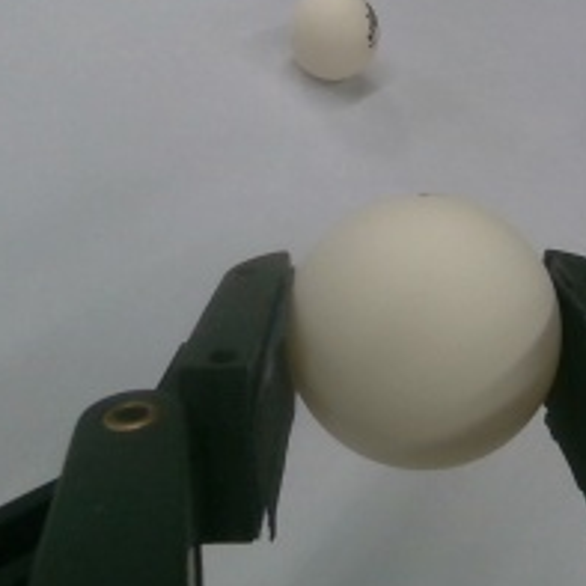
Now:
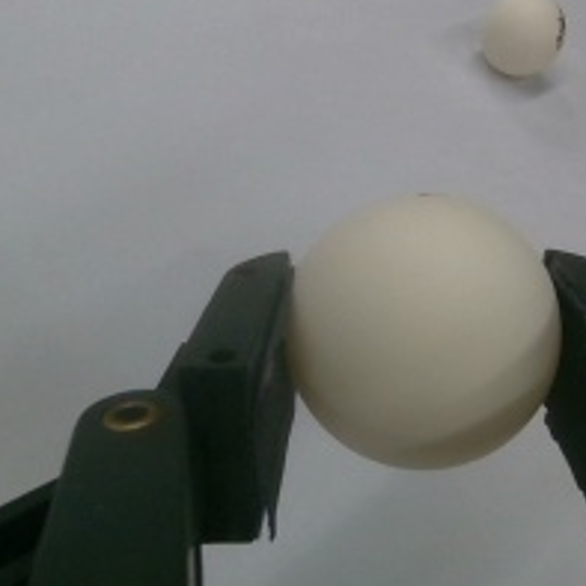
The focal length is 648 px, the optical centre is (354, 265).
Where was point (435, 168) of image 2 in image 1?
[243, 191]
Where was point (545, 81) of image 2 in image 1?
[367, 82]
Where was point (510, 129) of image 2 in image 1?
[330, 138]
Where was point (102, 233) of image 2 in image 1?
out of view
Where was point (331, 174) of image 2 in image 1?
[117, 212]
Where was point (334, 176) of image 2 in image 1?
[120, 215]
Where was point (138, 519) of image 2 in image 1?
on the gripper
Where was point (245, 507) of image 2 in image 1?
on the gripper
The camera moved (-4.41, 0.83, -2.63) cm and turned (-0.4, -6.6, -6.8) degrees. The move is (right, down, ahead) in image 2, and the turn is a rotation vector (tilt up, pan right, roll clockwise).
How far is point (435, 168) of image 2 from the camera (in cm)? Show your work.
Same point in image 1: (243, 191)
Lens distortion: small
With the camera's turn undone = (243, 191) rotated by (0.4, 6.6, 6.8) degrees = (328, 179)
Shift in x = 328 − 435 = -107 px
Pixels from centre = 328 − 354 = -26 px
Depth = (focal length × move right − pixels from centre × move ahead) / shift = (648 × (-4.41) − (-26) × (-2.63)) / (-107) = (-2857.68 − 68.38) / (-107) = -2926.06 / (-107) = 27.3 cm
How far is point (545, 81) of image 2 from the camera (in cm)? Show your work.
Same point in image 1: (367, 82)
Lens distortion: small
With the camera's turn undone = (367, 82) rotated by (0.4, 6.6, 6.8) degrees = (464, 82)
Shift in x = 464 − 545 = -81 px
Pixels from centre = 464 − 354 = 110 px
Depth = (focal length × move right − pixels from centre × move ahead) / shift = (648 × (-4.41) − 110 × (-2.63)) / (-81) = (-2857.68 − (-289.3)) / (-81) = -2568.38 / (-81) = 31.7 cm
